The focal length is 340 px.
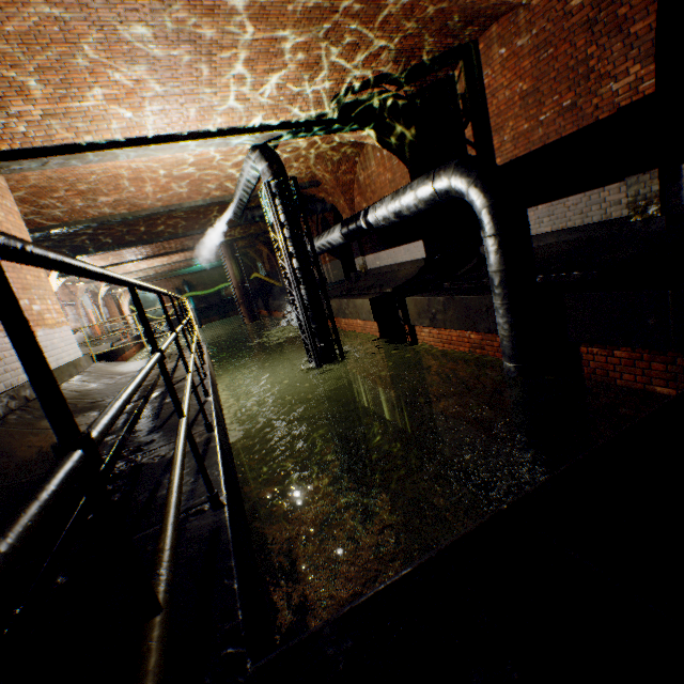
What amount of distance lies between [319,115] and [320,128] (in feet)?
0.99

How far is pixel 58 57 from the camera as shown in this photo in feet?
15.3

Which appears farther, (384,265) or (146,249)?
(146,249)

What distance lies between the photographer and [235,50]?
544 centimetres

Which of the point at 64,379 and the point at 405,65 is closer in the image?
the point at 64,379

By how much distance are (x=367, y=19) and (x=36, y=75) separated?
4.98 m

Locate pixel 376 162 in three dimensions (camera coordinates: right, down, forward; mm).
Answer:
(1162, -5991, 11445)

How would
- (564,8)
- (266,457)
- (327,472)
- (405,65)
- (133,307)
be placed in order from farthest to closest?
(133,307) → (266,457) → (327,472) → (405,65) → (564,8)

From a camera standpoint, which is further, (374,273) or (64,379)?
(374,273)

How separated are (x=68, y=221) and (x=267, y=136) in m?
7.13

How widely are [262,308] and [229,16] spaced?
23.6m

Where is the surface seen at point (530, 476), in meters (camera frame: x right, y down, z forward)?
(3.17, 2.25, 5.74)

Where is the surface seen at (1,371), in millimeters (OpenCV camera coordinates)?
(-4358, 376, 4379)

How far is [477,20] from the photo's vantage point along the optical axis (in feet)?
20.8

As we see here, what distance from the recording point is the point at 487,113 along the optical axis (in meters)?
7.30

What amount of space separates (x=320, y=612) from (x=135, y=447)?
4990mm

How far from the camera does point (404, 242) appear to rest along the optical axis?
1145cm

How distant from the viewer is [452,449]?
28.1 ft

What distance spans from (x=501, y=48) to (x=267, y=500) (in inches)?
458

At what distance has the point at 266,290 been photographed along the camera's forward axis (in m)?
35.7

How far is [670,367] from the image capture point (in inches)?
152

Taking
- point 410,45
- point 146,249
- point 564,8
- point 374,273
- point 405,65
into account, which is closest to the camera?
point 564,8

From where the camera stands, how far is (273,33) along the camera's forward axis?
529cm
